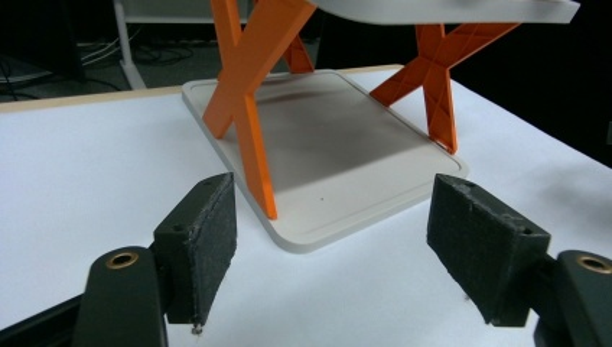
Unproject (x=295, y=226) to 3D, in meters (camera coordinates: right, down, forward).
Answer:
(-0.008, 0.040, 0.238)

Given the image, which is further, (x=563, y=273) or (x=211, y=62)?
(x=211, y=62)

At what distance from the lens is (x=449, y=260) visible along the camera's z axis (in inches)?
3.50

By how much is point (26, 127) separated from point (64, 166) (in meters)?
0.070

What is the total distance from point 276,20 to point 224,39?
71mm

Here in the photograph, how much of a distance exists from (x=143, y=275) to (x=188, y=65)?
82.15 inches

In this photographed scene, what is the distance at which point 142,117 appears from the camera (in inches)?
12.61

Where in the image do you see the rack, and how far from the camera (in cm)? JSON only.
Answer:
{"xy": [347, 145], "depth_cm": 33.6}

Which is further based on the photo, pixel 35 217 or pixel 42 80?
pixel 42 80

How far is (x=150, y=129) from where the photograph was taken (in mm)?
308

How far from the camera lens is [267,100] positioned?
378 millimetres

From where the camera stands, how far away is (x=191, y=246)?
68 millimetres

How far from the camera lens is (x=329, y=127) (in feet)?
1.170

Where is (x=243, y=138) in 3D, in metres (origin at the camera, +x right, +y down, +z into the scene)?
(-0.048, -0.027, 0.238)

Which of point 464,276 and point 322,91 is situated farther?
point 322,91

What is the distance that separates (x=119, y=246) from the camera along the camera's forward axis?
8.24 inches

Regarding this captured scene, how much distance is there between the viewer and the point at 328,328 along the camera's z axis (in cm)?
19.5

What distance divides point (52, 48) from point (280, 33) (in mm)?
1558
